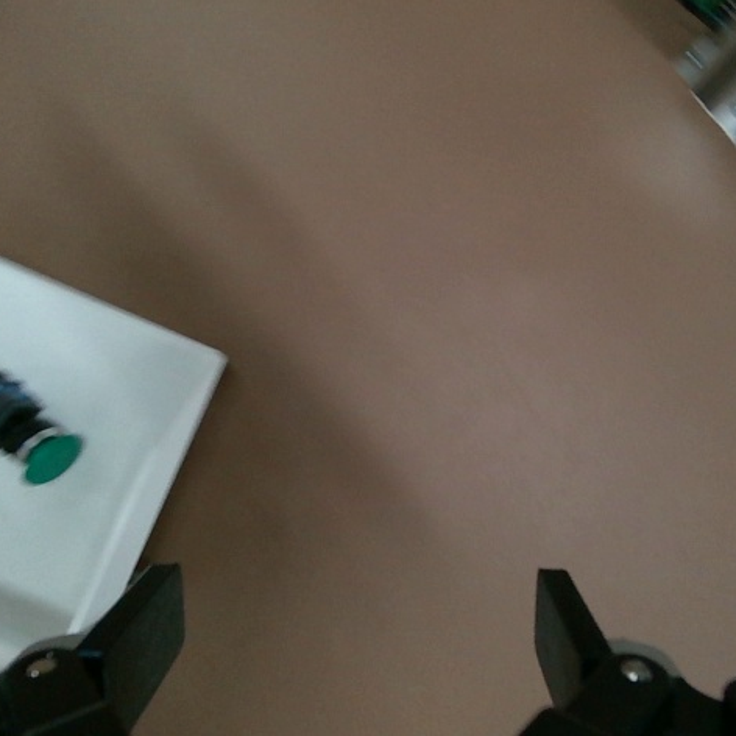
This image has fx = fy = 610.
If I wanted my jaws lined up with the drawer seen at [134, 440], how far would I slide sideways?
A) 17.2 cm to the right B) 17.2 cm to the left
B)
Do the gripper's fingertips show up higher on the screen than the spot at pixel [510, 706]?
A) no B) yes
B)
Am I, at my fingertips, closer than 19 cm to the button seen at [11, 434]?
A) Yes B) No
B)
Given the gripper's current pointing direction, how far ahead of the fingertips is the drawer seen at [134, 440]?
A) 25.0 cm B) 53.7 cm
A)
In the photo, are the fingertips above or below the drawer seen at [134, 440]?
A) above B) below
B)
